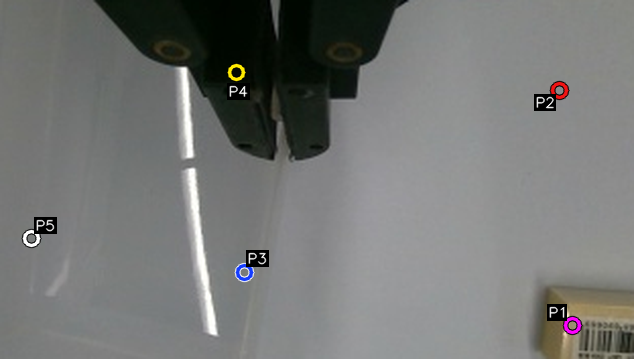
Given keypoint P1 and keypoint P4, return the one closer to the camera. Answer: Keypoint P4.
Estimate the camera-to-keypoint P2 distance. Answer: About 12.8 centimetres.
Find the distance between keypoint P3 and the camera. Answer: About 12.9 centimetres.
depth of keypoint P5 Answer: About 11.3 centimetres.
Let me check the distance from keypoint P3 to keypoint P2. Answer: About 10.8 centimetres.
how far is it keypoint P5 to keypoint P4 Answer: About 7.8 centimetres.
